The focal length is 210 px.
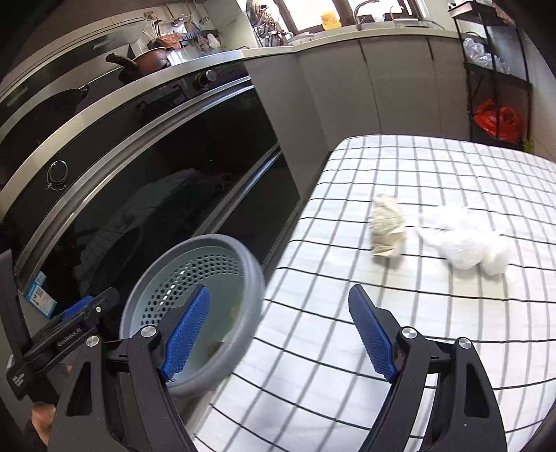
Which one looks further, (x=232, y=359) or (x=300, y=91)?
(x=300, y=91)

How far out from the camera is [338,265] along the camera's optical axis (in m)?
0.243

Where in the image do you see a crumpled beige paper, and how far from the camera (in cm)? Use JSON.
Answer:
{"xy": [387, 229], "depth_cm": 20.5}

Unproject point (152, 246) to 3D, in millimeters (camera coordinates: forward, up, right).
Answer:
(424, -21, -288)

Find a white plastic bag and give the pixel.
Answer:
(466,243)

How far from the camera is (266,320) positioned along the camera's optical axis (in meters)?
0.225

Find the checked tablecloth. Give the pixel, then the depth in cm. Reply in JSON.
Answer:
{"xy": [324, 342], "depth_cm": 18.6}

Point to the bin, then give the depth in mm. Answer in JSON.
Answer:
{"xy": [250, 264], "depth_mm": 267}

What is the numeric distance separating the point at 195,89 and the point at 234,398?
2.126 ft

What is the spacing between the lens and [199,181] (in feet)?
1.689

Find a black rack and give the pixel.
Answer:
(497,80)

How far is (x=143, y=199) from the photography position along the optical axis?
15.45 inches

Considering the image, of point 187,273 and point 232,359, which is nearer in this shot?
point 232,359

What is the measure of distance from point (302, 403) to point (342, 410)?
0.037m

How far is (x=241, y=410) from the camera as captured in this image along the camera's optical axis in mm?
156

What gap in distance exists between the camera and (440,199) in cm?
24.6

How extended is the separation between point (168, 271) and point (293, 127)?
0.799 metres

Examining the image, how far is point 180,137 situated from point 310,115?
0.805 metres

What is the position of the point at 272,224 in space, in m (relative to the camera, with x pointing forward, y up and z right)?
(0.811, 0.050, -0.026)

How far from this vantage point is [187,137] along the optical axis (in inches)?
18.10

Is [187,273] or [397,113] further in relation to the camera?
[397,113]

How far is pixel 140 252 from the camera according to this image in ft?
1.306
